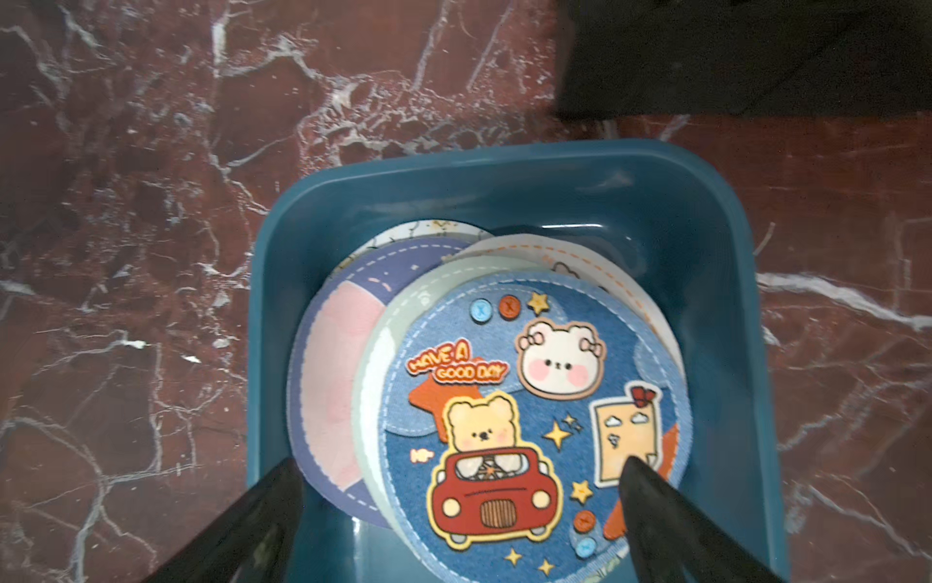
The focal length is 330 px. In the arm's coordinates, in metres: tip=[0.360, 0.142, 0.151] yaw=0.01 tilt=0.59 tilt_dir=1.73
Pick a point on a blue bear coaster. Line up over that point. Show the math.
Blue bear coaster: at (535, 387)
Spot straight below the gripper: (475, 398)
Error right in the picture ~ 0.036 m
Error up in the picture ~ 0.007 m
Picture right, in the arm's axes = (cos(yaw), sin(yaw)) = (cos(0.01), sin(0.01)) = (1.000, 0.010)
Picture up, in the arm's axes = (-sin(yaw), cos(yaw)) = (-0.010, 1.000)
Move = error right * picture right + error up * picture up = 0.036 * (1.000, 0.010) + 0.007 * (-0.010, 1.000) = (0.036, 0.007) m
Target = tip + move = (0.360, 0.142) + (0.036, 0.007) = (0.396, 0.149) m
Distance to move = sqrt(0.036**2 + 0.007**2) = 0.037 m
Lined up already (within 0.02 m)? 0.037 >= 0.02, so no
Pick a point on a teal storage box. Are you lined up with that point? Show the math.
Teal storage box: at (629, 197)
Spot straight below the gripper: (475, 398)
Error right in the picture ~ 0.089 m
Error up in the picture ~ 0.108 m
Picture right, in the arm's axes = (cos(yaw), sin(yaw)) = (cos(0.01), sin(0.01)) = (1.000, 0.010)
Picture up, in the arm's axes = (-sin(yaw), cos(yaw)) = (-0.010, 1.000)
Move = error right * picture right + error up * picture up = 0.089 * (1.000, 0.010) + 0.108 * (-0.010, 1.000) = (0.088, 0.109) m
Target = tip + move = (0.360, 0.142) + (0.088, 0.109) = (0.448, 0.251) m
Distance to move = sqrt(0.088**2 + 0.109**2) = 0.140 m
Lined up (within 0.02 m)? 0.140 >= 0.02, so no
